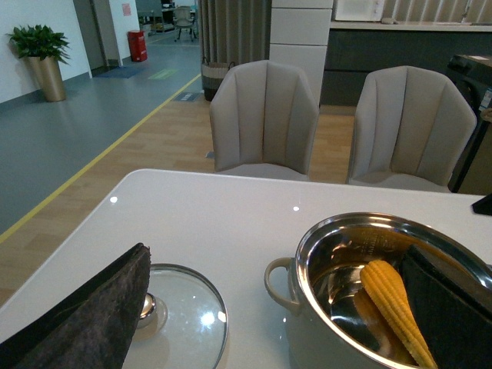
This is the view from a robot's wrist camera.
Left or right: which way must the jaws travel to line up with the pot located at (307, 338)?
Should be right.
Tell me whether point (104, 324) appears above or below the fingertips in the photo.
Point (104, 324) appears below the fingertips in the photo.
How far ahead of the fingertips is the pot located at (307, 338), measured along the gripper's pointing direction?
It's 0.132 m.
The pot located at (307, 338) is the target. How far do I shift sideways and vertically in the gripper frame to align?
It's 0.061 m right and 0.243 m down.
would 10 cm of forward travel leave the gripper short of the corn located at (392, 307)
Yes
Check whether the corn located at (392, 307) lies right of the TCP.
Yes
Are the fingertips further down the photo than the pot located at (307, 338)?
No.
